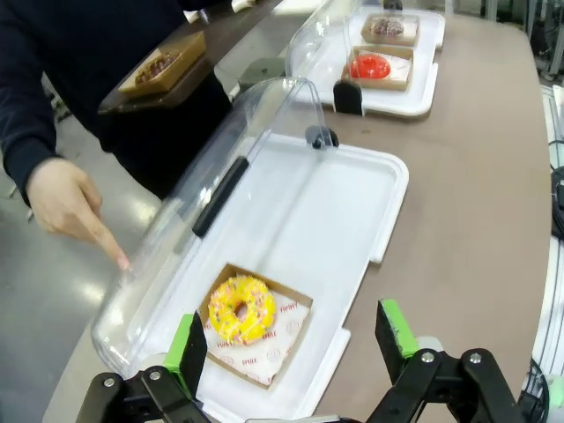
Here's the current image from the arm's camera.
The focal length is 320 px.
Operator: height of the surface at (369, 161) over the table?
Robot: It's 0.019 meters up.
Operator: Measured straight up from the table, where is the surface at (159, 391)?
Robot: It's 0.335 meters up.
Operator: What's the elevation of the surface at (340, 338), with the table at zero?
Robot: Its height is 0.022 meters.
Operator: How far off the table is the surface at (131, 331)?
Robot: Its height is 0.169 meters.
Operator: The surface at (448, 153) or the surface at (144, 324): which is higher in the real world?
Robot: It's the surface at (144, 324).
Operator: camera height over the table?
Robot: It's 0.420 meters up.
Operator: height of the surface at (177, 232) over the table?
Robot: Its height is 0.183 meters.
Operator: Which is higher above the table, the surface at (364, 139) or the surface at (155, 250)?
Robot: The surface at (155, 250) is higher.
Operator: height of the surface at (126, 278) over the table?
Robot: Its height is 0.168 meters.
